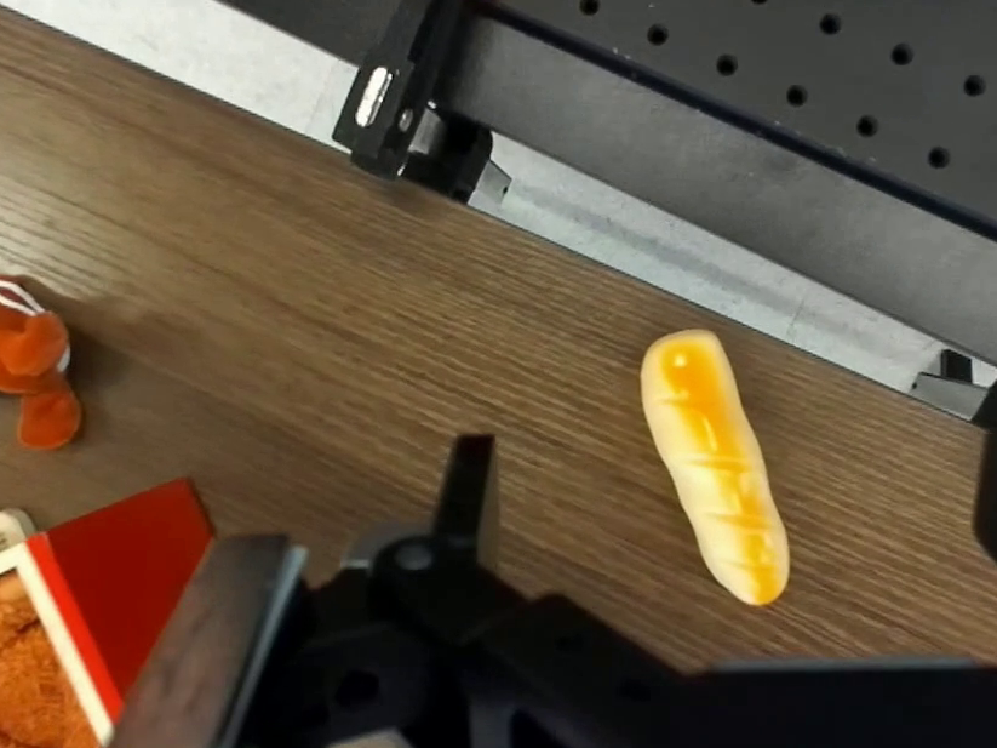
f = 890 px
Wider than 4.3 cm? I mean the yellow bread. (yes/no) No
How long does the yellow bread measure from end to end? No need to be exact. 10 cm
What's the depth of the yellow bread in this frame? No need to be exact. 30 cm
